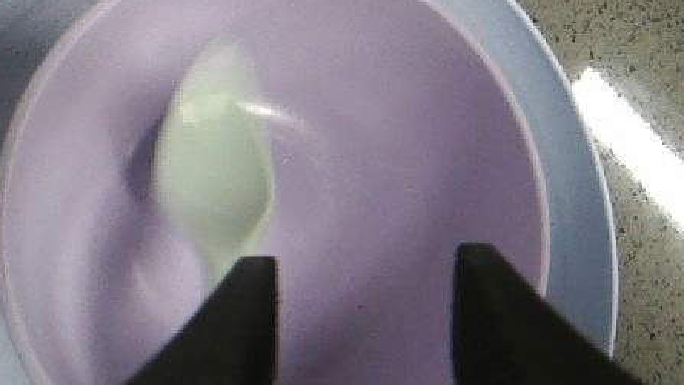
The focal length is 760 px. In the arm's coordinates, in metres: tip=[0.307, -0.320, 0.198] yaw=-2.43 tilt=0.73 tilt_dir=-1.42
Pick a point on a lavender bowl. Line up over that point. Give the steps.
Lavender bowl: at (405, 156)
Spot straight below the gripper: (192, 286)
Gap right in the picture ≈ 0.057 m
Gap up in the picture ≈ 0.038 m
Picture right, in the arm's axes = (cos(yaw), sin(yaw)) = (cos(-2.43), sin(-2.43)) = (-0.757, -0.653)
Picture up, in the arm's axes = (-sin(yaw), cos(yaw)) = (0.653, -0.757)
Move = gap right × picture right + gap up × picture up = 0.057 × (-0.757, -0.653) + 0.038 × (0.653, -0.757) = (-0.018, -0.066) m
New position = tip + move = (0.307, -0.320) + (-0.018, -0.066) = (0.289, -0.386) m
Distance to move = √((-0.018)² + (-0.066)²) = 0.068 m
Lined up before moving (within 0.02 m)? 0.068 ≥ 0.02, so no
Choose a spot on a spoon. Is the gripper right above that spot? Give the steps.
Spoon: at (214, 171)
Spot straight below the gripper: (192, 286)
Gap right in the picture ≈ 0.004 m
Gap up in the picture ≈ 0.032 m
Picture right, in the arm's axes = (cos(yaw), sin(yaw)) = (cos(-2.43), sin(-2.43)) = (-0.757, -0.653)
Picture up, in the arm's axes = (-sin(yaw), cos(yaw)) = (0.653, -0.757)
Move = gap right × picture right + gap up × picture up = 0.004 × (-0.757, -0.653) + 0.032 × (0.653, -0.757) = (0.018, -0.027) m
New position = tip + move = (0.307, -0.320) + (0.018, -0.027) = (0.325, -0.347) m
Distance to move = √(0.018² + (-0.027)²) = 0.032 m
Lined up (within 0.02 m)? 0.032 ≥ 0.02, so no
